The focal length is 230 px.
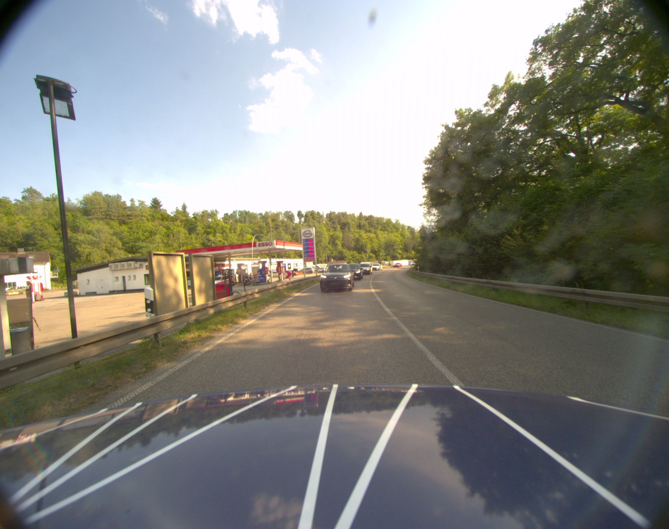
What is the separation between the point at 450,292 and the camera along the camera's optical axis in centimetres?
1328

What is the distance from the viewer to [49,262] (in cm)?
5432

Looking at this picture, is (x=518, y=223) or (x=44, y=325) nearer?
(x=44, y=325)

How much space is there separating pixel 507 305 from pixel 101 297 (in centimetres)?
3810

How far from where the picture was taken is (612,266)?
26.5ft

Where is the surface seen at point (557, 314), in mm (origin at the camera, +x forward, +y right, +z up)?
(6771, 6387, -1375)

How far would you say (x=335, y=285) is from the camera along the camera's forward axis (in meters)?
12.8

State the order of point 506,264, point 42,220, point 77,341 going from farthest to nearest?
point 42,220 → point 506,264 → point 77,341

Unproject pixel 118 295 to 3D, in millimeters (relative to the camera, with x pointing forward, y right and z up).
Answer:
(28563, -26404, -3457)

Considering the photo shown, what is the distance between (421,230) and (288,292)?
24.3 meters

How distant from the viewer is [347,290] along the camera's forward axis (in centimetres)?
1488

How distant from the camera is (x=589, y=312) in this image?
601 centimetres

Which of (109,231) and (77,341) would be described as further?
(109,231)

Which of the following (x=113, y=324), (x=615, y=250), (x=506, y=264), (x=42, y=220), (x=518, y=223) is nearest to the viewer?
(x=615, y=250)

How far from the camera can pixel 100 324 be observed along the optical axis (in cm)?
1083

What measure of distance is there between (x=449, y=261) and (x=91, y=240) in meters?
84.4

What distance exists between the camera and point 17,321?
1374 centimetres

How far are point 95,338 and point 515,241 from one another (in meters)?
19.8

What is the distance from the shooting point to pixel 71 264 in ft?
228

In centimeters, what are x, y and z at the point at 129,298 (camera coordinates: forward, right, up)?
(2331, -2048, -315)

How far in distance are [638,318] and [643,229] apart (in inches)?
126

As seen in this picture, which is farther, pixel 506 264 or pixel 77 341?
pixel 506 264

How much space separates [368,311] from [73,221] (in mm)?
112081
